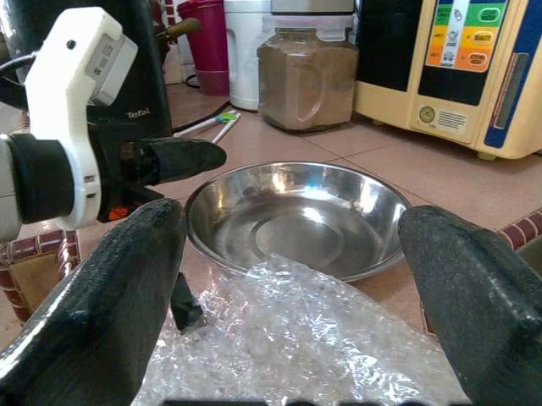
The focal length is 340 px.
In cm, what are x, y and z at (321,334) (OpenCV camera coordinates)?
(2.0, 5.5, 13.7)

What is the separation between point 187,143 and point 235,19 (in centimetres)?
33.8

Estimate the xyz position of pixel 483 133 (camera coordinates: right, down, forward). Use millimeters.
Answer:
(213, -66, 340)

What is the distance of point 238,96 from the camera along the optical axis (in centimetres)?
55.2

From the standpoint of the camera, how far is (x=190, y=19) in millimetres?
492

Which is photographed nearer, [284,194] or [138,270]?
[138,270]

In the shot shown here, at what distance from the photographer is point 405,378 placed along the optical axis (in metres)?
0.119

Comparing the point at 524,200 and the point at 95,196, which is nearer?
the point at 95,196

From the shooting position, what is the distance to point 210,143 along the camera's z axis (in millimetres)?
274

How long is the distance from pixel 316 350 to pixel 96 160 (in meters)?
0.144

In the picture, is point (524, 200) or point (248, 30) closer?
point (524, 200)

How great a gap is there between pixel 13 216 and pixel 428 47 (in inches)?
15.32

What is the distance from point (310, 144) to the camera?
1.410ft

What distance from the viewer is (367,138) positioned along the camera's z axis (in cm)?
44.3

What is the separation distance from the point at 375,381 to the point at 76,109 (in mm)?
181

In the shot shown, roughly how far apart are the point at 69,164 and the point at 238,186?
13.8 cm

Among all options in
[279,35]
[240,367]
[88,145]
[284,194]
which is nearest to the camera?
[240,367]

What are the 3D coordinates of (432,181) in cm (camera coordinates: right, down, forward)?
(16.1, -1.7, 33.9)

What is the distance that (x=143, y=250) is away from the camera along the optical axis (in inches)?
2.82

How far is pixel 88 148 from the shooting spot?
17.3 centimetres

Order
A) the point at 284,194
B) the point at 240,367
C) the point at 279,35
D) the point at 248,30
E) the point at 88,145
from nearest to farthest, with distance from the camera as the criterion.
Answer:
1. the point at 240,367
2. the point at 88,145
3. the point at 284,194
4. the point at 279,35
5. the point at 248,30

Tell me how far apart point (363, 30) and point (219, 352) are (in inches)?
16.50

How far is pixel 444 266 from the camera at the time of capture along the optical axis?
77mm
